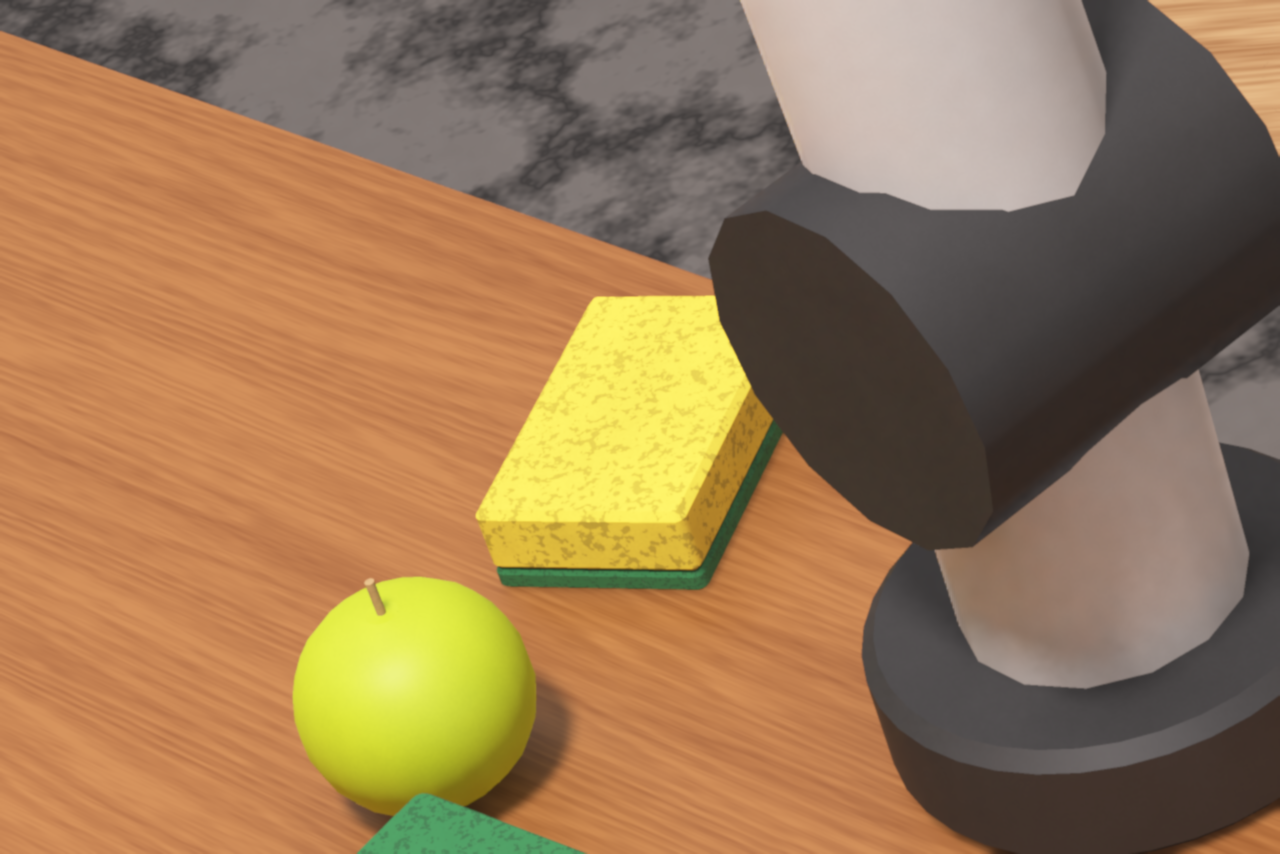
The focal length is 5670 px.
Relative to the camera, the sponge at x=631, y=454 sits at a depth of 1.5 m.
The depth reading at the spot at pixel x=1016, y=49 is 1.2 m.
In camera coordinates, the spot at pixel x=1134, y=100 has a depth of 1.3 m.
